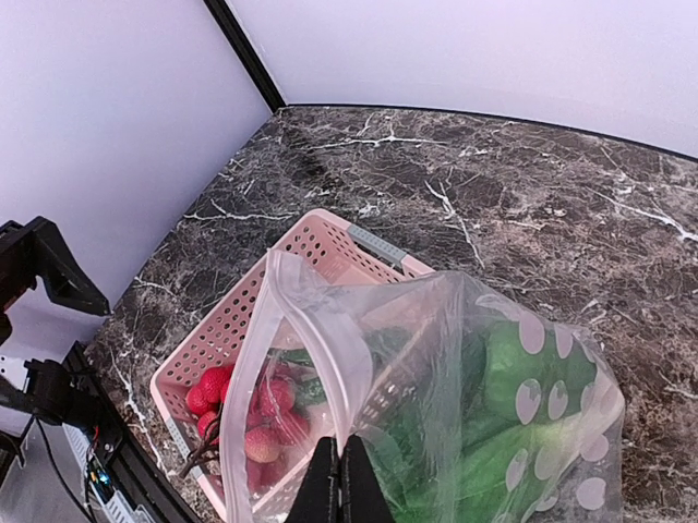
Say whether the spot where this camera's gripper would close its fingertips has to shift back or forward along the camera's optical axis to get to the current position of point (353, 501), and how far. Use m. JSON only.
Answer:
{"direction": "back", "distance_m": 0.030}

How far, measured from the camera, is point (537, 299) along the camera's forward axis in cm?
35.9

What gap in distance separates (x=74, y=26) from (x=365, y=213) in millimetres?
633

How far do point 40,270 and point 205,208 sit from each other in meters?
0.501

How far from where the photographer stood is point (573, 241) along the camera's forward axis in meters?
0.376

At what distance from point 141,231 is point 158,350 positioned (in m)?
0.299

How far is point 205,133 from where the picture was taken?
2.506 feet

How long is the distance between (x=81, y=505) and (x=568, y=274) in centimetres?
75.0

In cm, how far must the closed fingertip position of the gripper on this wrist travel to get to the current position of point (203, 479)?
27.5

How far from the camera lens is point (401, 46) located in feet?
1.832

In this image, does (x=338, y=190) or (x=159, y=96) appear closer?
(x=338, y=190)

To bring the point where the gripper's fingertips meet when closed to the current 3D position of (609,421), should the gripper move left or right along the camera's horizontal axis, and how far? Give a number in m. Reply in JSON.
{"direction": "right", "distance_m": 0.232}

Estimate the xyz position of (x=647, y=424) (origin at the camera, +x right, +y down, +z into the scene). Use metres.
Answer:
(0.286, 0.150, 0.241)

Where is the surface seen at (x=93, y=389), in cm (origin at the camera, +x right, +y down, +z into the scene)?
(-42.4, 22.0, 52.3)

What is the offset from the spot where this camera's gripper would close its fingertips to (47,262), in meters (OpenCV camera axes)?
(-0.205, -0.052, 0.114)

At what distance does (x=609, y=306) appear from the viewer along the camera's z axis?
31.8 cm

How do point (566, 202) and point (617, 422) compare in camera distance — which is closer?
point (617, 422)

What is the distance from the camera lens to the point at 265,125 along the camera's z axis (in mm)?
805

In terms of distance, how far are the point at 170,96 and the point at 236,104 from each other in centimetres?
17.3

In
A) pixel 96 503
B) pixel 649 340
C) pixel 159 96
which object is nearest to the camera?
pixel 649 340

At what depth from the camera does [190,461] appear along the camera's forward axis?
0.298 meters

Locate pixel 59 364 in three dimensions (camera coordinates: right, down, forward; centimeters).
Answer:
(-41.6, 15.3, 43.4)

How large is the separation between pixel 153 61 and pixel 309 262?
1.799ft

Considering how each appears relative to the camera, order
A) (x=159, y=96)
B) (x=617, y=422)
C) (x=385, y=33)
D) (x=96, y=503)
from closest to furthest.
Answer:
(x=617, y=422)
(x=96, y=503)
(x=385, y=33)
(x=159, y=96)

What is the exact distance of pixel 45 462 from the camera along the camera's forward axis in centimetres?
47.6

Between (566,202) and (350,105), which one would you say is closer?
(566,202)

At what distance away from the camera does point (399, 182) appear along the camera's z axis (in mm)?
535
